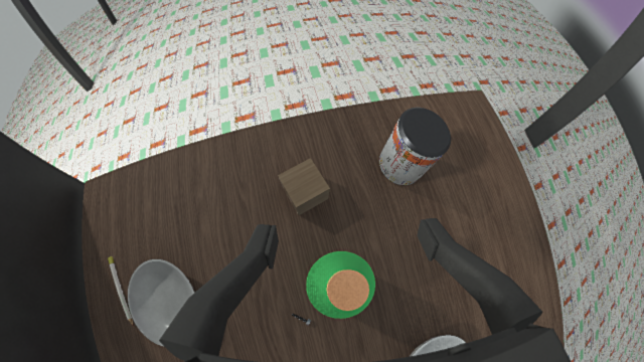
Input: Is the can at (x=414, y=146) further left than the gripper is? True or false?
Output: False
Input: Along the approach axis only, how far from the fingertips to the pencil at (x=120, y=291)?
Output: 9.0 cm
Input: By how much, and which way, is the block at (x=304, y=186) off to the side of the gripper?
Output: 3.3 cm left
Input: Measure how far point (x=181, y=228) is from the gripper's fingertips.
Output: 33.6 cm
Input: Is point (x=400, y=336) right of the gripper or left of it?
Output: Right
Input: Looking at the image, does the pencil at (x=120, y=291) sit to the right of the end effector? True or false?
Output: False
